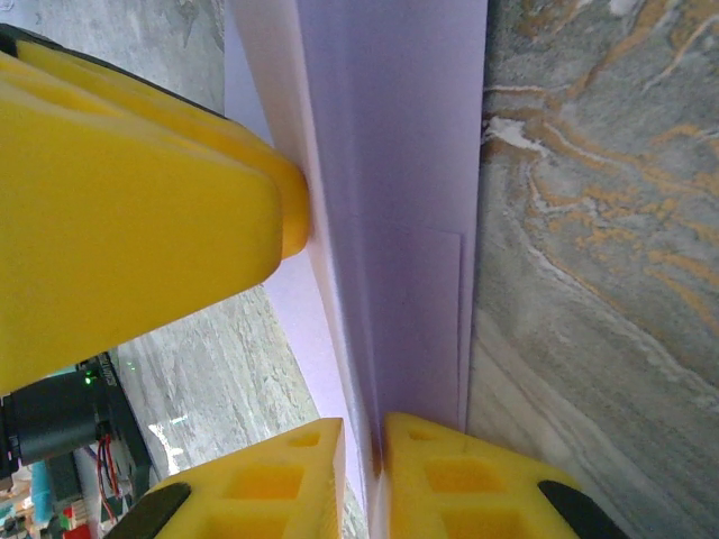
* **range to the spot at pixel 123,450 (m):** 0.325
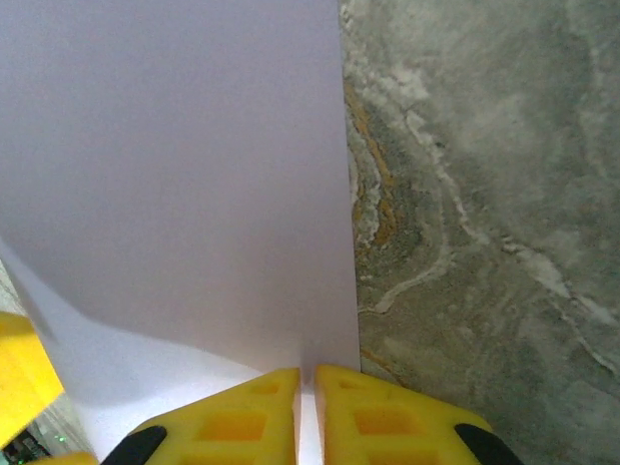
* **range to the spot at pixel 154,118 (m):** 0.083
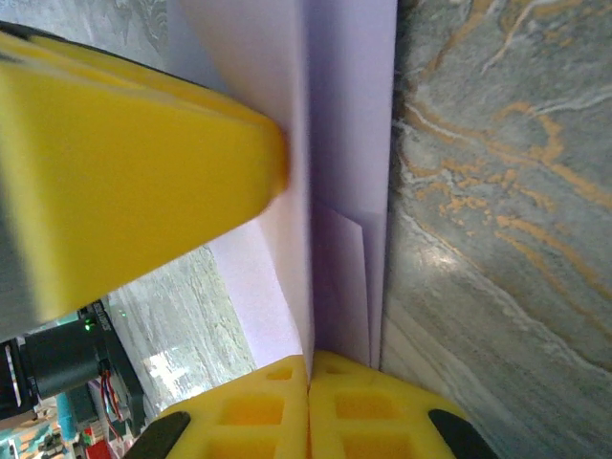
* **range to the spot at pixel 78,395 (m):** 0.667
